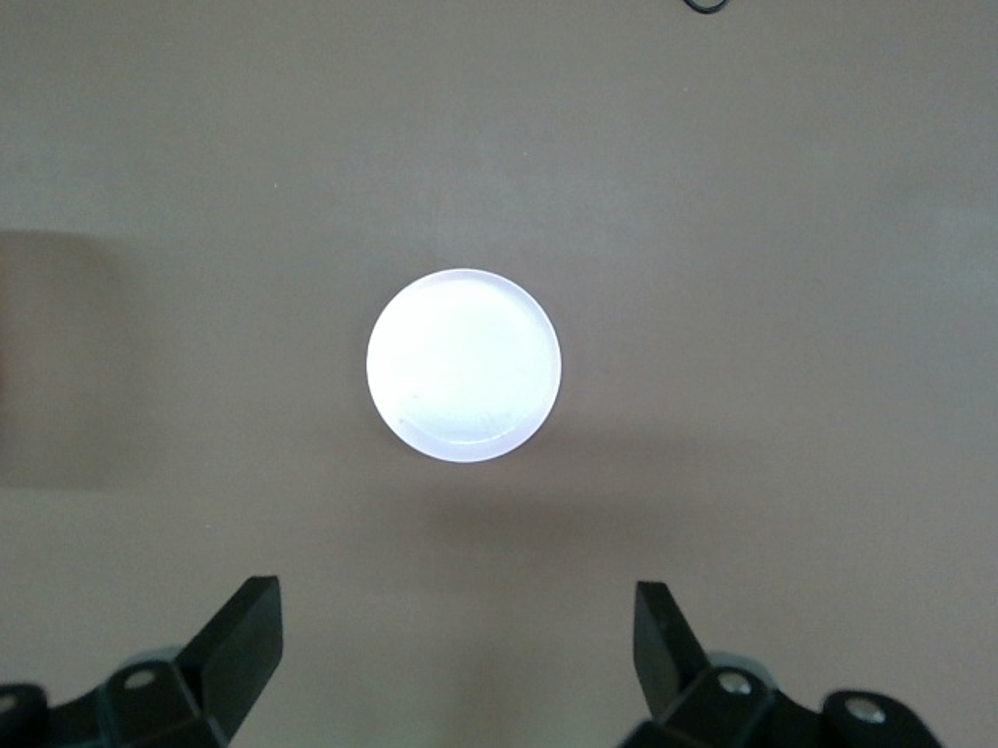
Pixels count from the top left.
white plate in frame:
Y.
